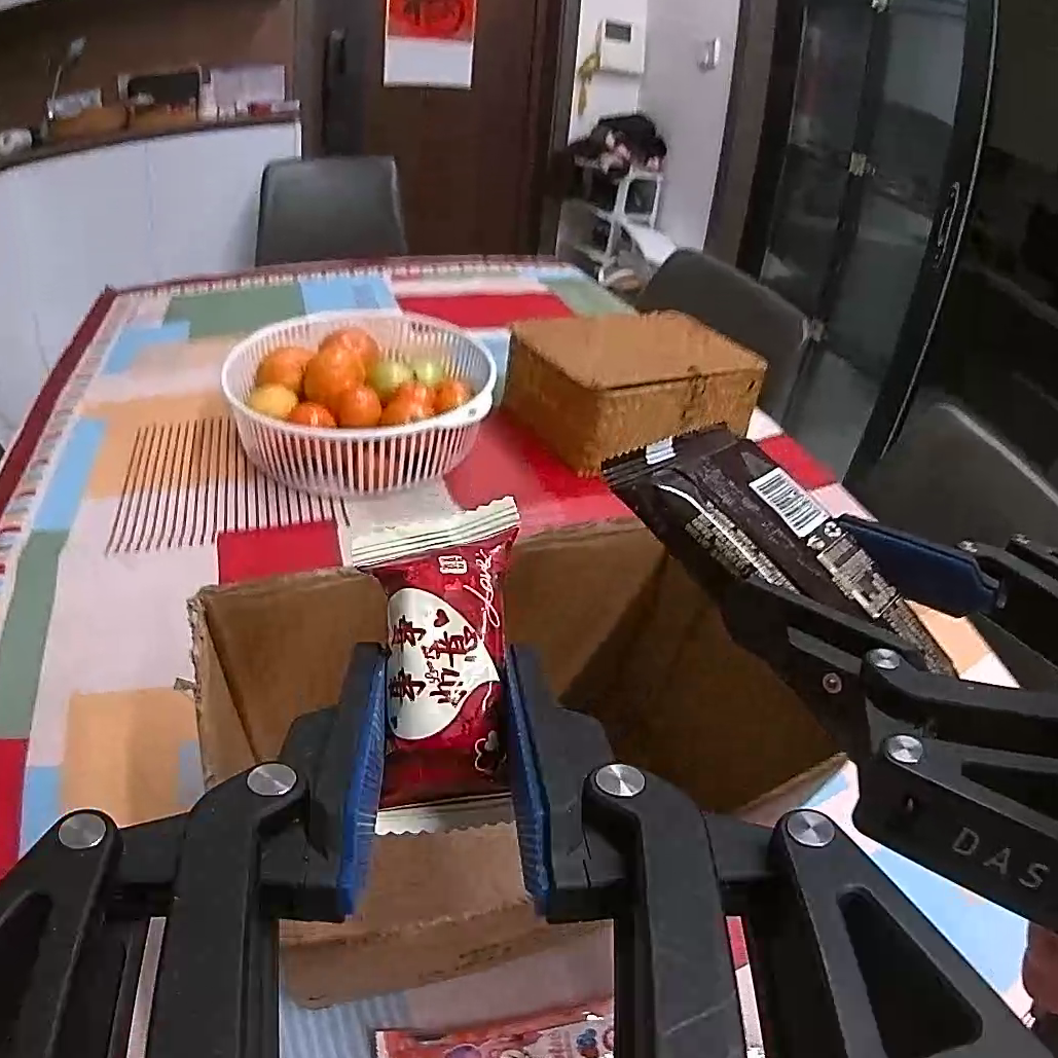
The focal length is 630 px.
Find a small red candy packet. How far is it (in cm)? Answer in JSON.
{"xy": [442, 571], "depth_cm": 12.3}
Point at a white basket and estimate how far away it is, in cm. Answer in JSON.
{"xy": [311, 459], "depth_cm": 50.3}
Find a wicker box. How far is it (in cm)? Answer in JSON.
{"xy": [608, 385], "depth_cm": 52.7}
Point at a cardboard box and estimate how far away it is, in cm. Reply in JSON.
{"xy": [636, 649], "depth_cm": 34.8}
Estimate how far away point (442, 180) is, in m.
2.215
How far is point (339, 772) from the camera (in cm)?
8.0
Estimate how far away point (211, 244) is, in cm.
169.8
